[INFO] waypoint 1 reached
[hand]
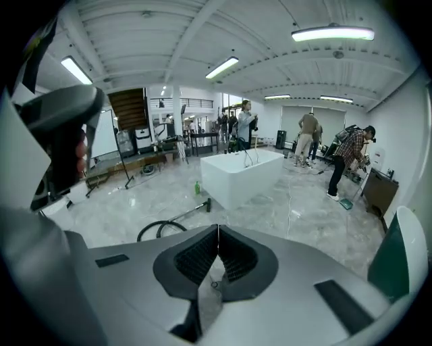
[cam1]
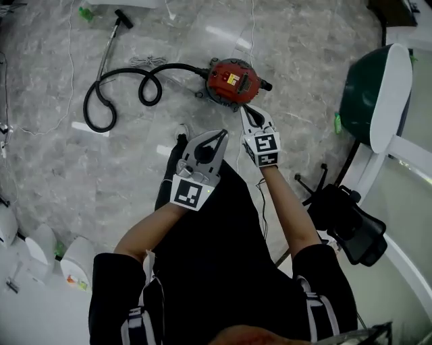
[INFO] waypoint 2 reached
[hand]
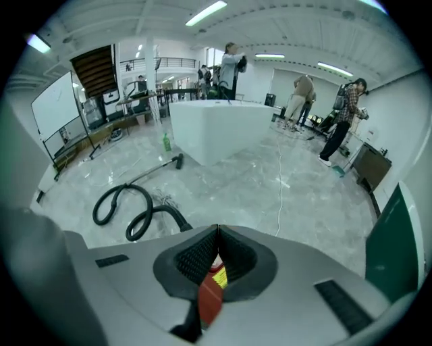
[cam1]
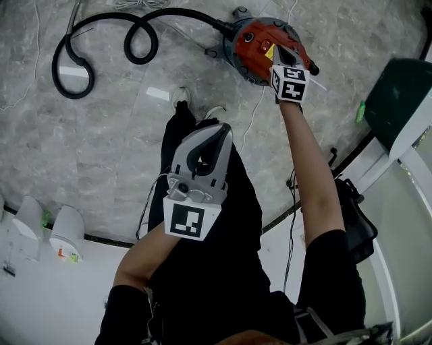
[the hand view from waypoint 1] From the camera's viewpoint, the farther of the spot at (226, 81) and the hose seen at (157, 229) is the spot at (226, 81).
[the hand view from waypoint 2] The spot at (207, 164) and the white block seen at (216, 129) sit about 0.38 metres from each other.
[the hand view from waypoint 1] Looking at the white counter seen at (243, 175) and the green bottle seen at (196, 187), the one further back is the green bottle.
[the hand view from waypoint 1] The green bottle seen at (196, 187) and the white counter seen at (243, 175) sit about 0.85 metres from each other.
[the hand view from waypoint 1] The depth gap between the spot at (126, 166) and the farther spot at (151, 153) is 0.64 metres.
